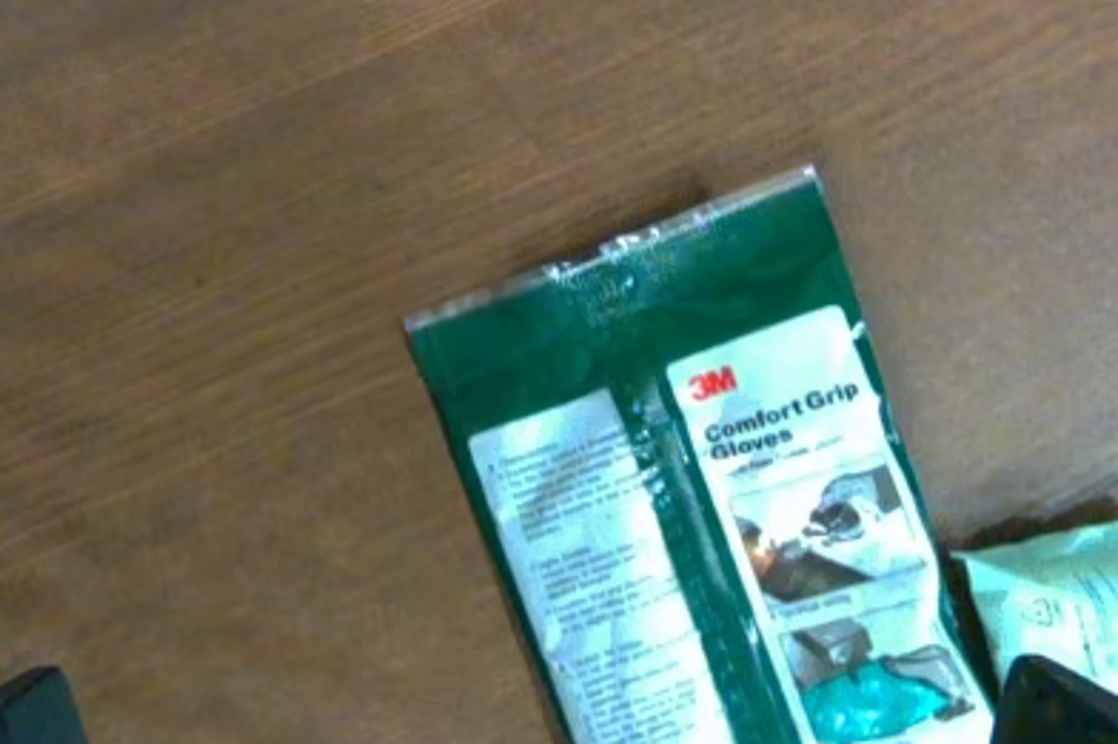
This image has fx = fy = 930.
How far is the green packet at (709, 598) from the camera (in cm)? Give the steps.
Real size ~ 13.3 cm
Edge pixels: (535, 655), (925, 528)
Size in the image = sqrt((925 - 535)**2 + (655 - 528)**2) = 410 px
Depth = focal length * real size / size in the image = 930 * 13.3 / 410 = 30.2 cm
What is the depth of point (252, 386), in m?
0.309
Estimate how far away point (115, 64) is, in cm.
30.9
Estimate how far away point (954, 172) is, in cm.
33.1
